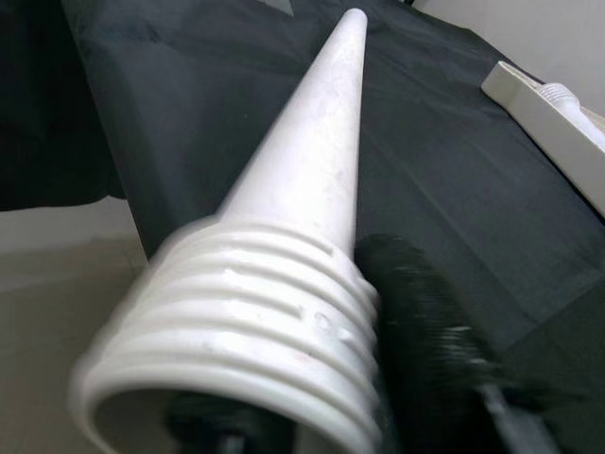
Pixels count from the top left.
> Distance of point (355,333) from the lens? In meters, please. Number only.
0.065
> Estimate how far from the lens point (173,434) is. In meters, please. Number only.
0.061
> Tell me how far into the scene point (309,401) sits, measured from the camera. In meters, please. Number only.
0.060
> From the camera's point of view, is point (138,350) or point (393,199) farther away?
point (393,199)
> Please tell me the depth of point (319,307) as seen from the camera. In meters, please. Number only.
0.066
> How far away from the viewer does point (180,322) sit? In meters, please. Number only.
0.066
